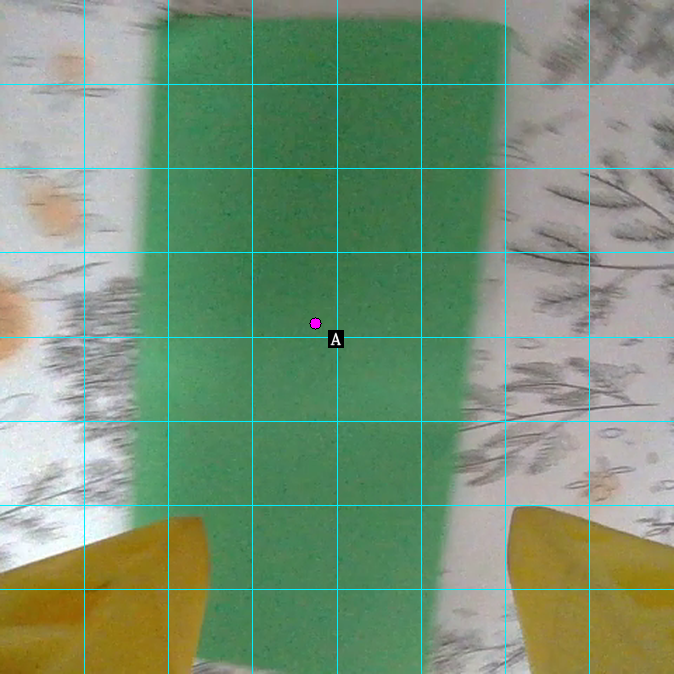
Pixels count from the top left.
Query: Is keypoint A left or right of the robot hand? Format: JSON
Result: {"value": "left"}
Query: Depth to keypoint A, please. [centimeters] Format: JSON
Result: {"value_cm": 16.4}
